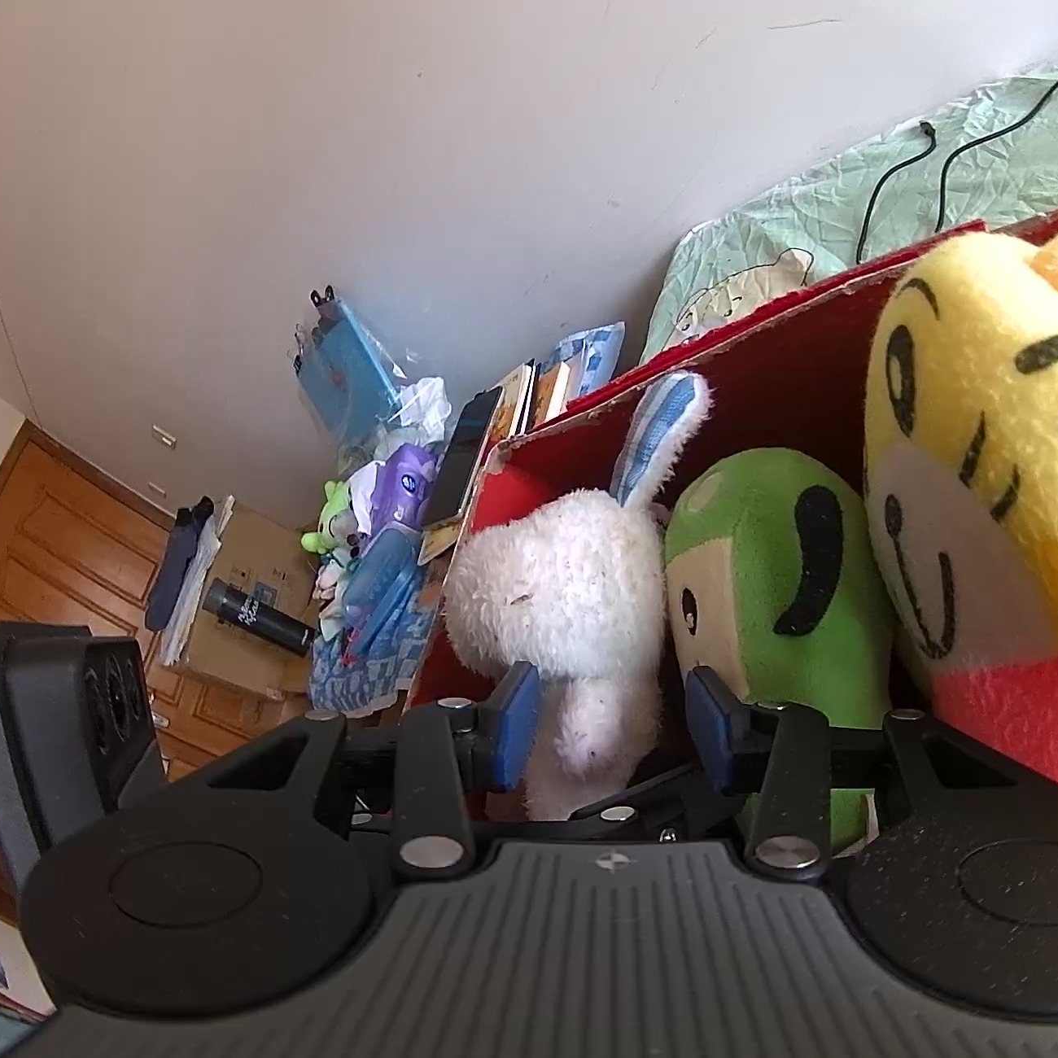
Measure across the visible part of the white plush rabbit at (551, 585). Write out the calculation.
Physical span ≈ 6.6 cm
Edges: (450, 569), (664, 604)
Span in the image = sqrt((664 - 450)^2 + (604 - 569)^2) = 217 px
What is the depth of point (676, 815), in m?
0.13
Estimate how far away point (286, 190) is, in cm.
61.0
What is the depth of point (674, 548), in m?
0.18
